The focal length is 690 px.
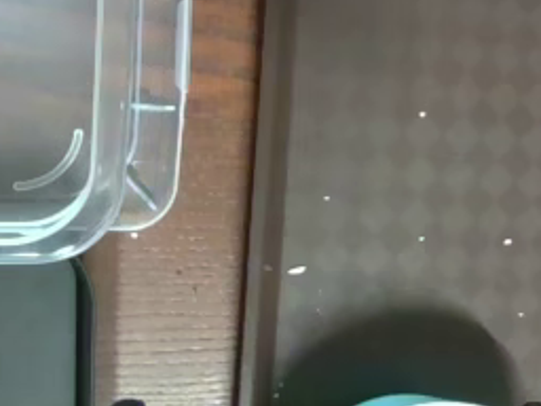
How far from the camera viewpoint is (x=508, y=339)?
29.5 cm

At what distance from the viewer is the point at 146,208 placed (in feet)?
0.882

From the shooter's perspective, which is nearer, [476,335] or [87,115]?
[87,115]

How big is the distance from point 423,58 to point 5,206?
174 millimetres

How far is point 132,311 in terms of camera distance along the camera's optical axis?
27.1cm

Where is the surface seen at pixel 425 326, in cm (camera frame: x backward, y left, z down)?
(-28.9, -6.6, 5.3)

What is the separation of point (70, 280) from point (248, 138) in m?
0.086

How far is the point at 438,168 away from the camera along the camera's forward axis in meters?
0.286

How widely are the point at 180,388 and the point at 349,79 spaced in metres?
0.141

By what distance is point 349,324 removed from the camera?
28.3 centimetres

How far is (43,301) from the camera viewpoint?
265mm

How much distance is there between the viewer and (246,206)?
0.906ft

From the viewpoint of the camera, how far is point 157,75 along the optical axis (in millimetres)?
266

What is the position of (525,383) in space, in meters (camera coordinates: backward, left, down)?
(-0.297, -0.113, 0.080)

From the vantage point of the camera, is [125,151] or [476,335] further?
[476,335]

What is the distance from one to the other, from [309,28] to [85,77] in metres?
0.089

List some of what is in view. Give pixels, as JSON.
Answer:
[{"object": "clear tub", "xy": [70, 89]}]
